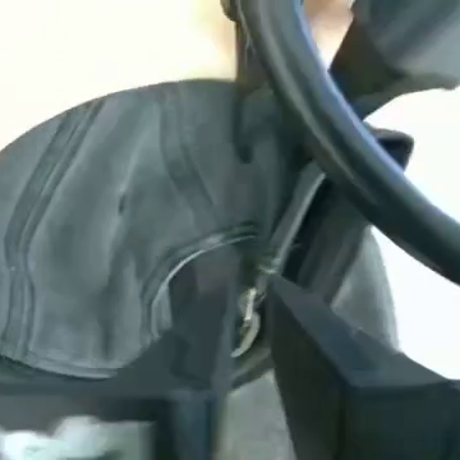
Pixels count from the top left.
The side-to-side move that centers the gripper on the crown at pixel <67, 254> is 3.1 in left.
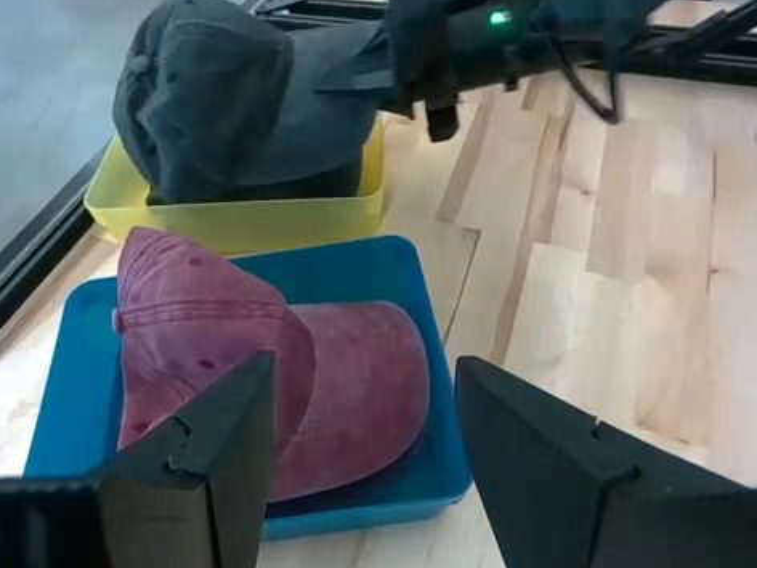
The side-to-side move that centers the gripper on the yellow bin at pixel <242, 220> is 3.1 in left.
